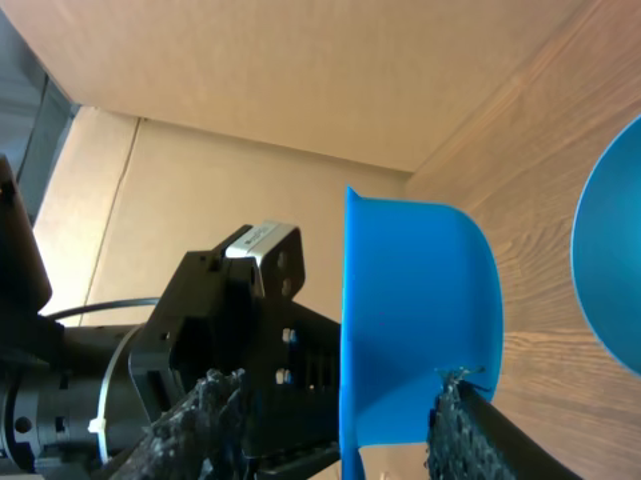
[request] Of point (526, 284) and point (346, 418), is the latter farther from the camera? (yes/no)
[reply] no
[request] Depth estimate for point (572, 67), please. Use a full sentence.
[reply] Point (572, 67) sits 48.7 centimeters from the camera.
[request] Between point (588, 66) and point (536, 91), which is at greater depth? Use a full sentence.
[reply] Of point (588, 66) and point (536, 91), the more distant from the viewpoint is point (536, 91).
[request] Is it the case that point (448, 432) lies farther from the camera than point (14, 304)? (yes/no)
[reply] no
